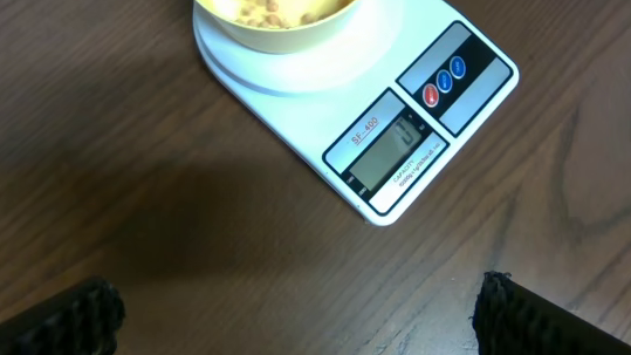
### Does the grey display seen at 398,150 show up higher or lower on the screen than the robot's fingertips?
higher

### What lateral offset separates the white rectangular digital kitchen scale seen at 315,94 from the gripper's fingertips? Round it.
right by 1 centimeter

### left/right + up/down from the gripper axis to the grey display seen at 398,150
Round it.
right by 6 centimeters, down by 3 centimeters

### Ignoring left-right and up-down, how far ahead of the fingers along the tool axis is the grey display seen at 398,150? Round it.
15 centimeters

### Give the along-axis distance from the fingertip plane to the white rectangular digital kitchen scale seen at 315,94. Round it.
17 centimeters

